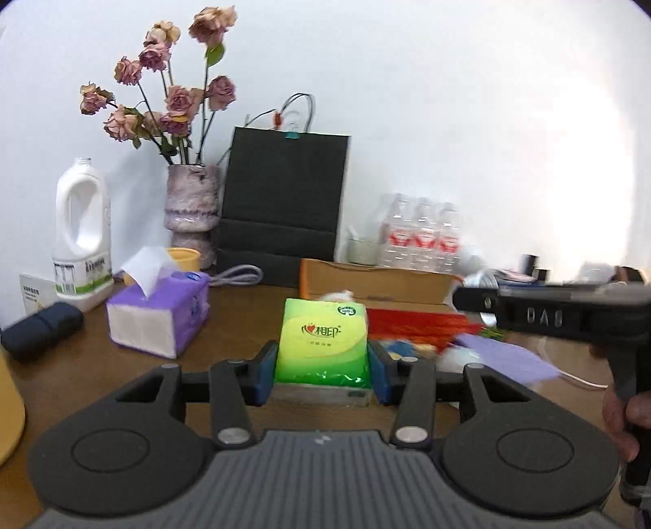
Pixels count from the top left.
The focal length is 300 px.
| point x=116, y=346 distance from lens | 0.316m |
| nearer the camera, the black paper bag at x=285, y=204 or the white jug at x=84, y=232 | the white jug |
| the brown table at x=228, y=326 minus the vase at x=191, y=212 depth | -0.170m |
